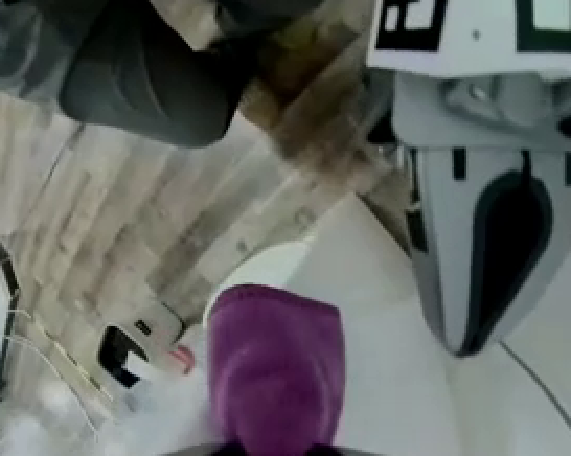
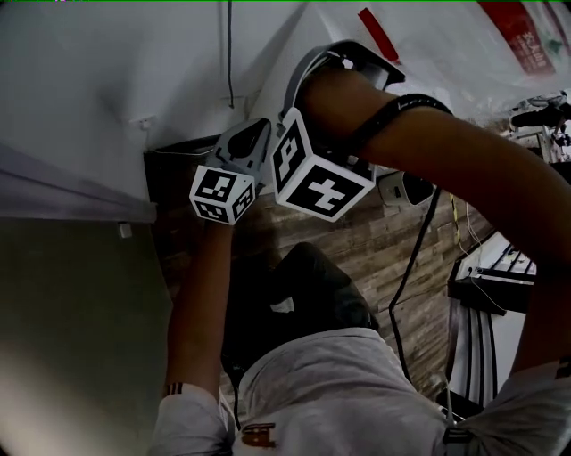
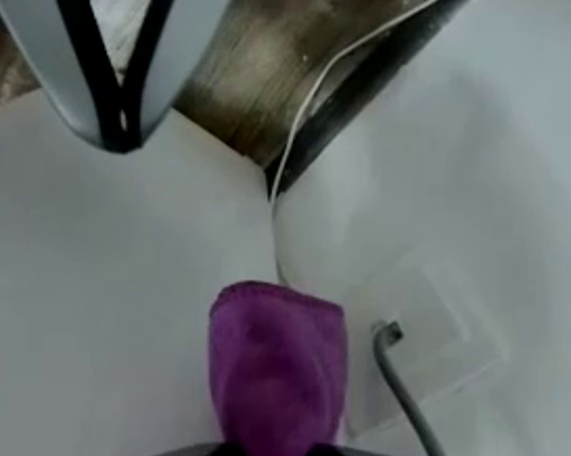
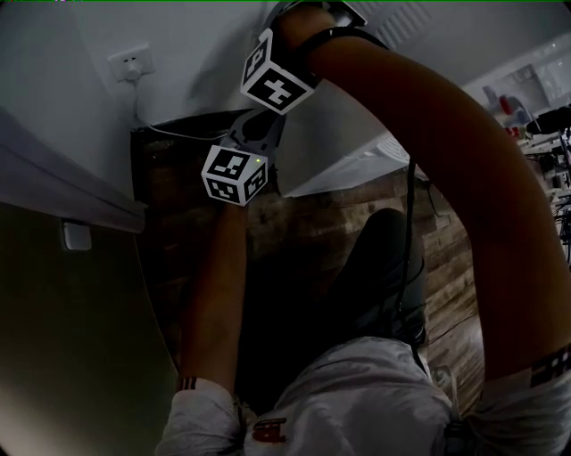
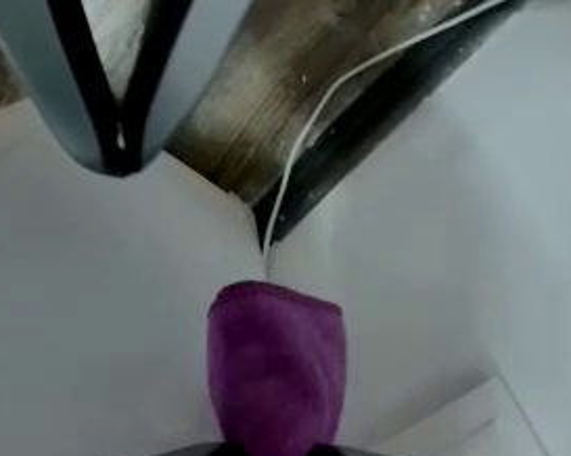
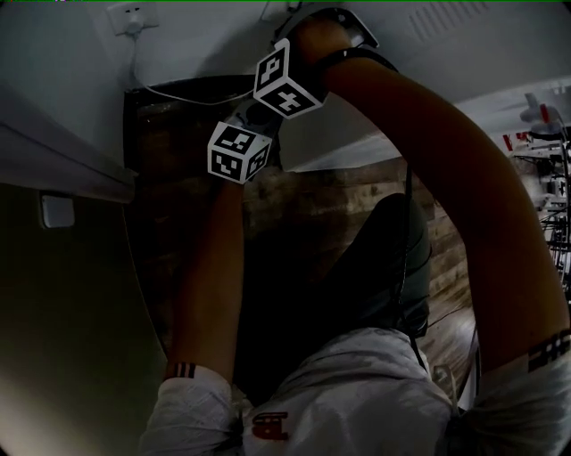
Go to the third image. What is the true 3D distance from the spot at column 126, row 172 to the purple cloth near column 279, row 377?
It's about 0.218 m.
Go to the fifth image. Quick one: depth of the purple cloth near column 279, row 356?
About 0.098 m.
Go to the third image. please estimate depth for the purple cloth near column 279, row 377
The depth is 0.094 m.
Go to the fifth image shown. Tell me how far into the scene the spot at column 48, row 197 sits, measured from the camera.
Approximately 0.177 m.
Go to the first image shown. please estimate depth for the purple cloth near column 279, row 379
I'd say 0.098 m.
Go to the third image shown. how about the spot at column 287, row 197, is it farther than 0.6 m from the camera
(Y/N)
N
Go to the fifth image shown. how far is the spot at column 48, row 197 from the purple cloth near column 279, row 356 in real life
It's about 0.181 m.
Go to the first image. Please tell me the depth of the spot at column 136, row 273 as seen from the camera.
Somewhere near 1.074 m.
